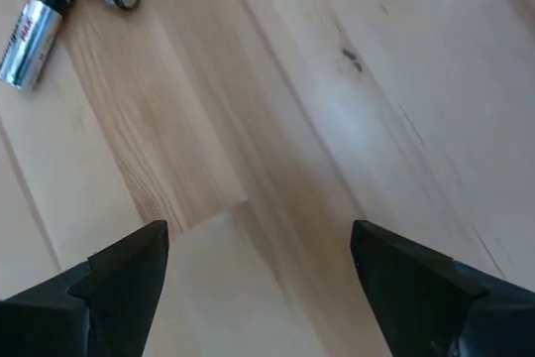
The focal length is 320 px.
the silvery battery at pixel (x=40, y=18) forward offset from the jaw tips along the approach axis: 53 mm
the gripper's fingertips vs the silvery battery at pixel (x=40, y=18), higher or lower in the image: lower
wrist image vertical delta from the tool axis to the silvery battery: 73 mm up
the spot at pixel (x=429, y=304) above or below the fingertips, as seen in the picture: below
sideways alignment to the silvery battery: 90 mm to the left
